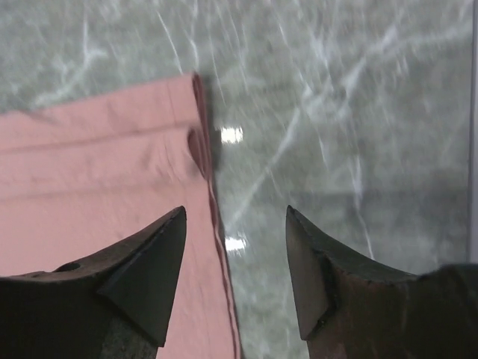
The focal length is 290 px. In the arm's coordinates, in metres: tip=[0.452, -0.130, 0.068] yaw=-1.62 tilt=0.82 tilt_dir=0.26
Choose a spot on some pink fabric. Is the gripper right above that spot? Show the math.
Pink fabric: pixel (95, 167)
Where the gripper would land: (261, 197)
Gap right in the image: about -0.123 m
Gap up in the image: about 0.018 m
Image right, in the arm's axes = (cos(yaw), sin(yaw)) = (cos(-1.62), sin(-1.62)) = (-0.049, -0.999)
Image up, in the arm's axes = (-sin(yaw), cos(yaw)) = (0.999, -0.049)
Move = gap right * image right + gap up * image up = -0.123 * (-0.049, -0.999) + 0.018 * (0.999, -0.049) = (0.024, 0.122) m
Target = tip + move = (0.452, -0.130) + (0.024, 0.122) = (0.476, -0.008) m
Length of the move = sqrt(0.024^2 + 0.122^2) = 0.124 m
Lined up (within 0.02 m)? 0.124 >= 0.02, so no
